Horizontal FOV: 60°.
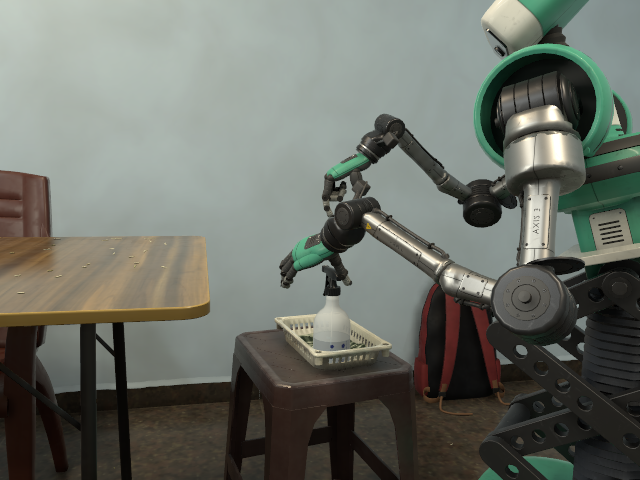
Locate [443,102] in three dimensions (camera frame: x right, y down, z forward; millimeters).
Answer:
(501, -558, 2234)

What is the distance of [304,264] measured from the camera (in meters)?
1.009

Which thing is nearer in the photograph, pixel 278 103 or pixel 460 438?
pixel 460 438

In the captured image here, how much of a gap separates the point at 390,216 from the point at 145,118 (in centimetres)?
140.0

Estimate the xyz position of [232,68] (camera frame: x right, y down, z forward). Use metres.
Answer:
(-0.325, -0.636, 2.043)

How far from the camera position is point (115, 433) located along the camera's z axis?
192.9 centimetres

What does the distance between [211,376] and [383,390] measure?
117.0 centimetres

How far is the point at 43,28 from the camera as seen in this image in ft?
6.214

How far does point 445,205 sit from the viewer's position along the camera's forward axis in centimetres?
229.6

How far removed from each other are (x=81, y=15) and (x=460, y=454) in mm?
1979

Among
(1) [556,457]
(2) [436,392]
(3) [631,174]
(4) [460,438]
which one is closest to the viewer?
(3) [631,174]

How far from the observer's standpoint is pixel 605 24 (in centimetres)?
234.0

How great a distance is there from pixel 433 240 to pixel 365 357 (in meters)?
1.118

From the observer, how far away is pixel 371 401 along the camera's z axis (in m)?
2.231

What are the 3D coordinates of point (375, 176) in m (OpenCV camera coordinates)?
(0.223, -0.255, 2.215)

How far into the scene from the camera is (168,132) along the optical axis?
6.646ft

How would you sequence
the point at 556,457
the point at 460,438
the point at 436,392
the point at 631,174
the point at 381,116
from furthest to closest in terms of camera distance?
1. the point at 436,392
2. the point at 460,438
3. the point at 556,457
4. the point at 381,116
5. the point at 631,174

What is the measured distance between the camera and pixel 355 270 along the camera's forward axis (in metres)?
2.251

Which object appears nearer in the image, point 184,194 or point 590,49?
point 184,194

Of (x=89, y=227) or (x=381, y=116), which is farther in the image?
(x=89, y=227)

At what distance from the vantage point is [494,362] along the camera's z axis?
7.305ft

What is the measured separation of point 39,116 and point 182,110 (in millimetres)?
488

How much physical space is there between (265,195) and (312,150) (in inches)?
10.00
